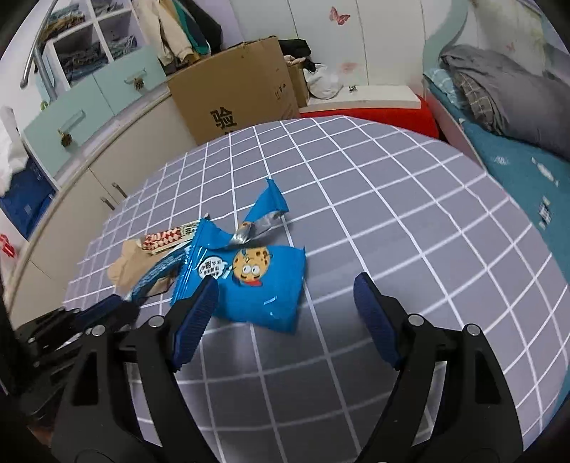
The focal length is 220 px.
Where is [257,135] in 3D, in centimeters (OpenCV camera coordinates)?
(-3.9, -11.4, 28.4)

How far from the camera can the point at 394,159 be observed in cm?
18.3

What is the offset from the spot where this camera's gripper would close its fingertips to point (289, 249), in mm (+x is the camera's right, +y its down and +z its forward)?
(1, -18, 1)

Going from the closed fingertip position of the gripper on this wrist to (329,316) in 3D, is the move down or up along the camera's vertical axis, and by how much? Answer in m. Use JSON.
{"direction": "down", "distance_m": 0.019}

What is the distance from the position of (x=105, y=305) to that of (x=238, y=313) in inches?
5.12

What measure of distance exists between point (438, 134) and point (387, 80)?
48.9 cm

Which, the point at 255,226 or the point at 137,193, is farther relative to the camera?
the point at 137,193

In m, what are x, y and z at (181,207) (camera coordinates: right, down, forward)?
(-0.115, -0.013, 0.224)

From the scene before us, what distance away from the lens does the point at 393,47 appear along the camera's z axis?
911 millimetres

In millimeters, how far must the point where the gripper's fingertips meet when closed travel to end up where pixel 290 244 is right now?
32

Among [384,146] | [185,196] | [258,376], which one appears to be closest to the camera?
[258,376]

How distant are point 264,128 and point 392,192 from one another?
205mm

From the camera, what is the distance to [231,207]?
0.199m

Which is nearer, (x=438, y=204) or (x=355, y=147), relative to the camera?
(x=438, y=204)

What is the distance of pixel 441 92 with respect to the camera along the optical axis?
0.828m

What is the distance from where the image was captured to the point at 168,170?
30.2 centimetres

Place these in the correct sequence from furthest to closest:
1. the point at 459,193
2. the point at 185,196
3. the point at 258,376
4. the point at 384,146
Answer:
the point at 185,196 → the point at 384,146 → the point at 459,193 → the point at 258,376

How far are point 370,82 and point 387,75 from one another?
127mm

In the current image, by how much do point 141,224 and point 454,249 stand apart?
314 mm

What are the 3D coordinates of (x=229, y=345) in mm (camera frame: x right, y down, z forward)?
(-35, 78, 117)

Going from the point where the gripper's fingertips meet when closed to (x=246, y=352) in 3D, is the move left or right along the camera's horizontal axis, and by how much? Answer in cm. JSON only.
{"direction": "left", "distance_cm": 2.4}

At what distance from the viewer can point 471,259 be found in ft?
0.342

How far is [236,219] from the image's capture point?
0.187m

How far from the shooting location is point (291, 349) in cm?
10.8

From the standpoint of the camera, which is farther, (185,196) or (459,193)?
(185,196)

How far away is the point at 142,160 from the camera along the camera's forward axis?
733 mm

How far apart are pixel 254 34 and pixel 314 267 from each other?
1.526 m
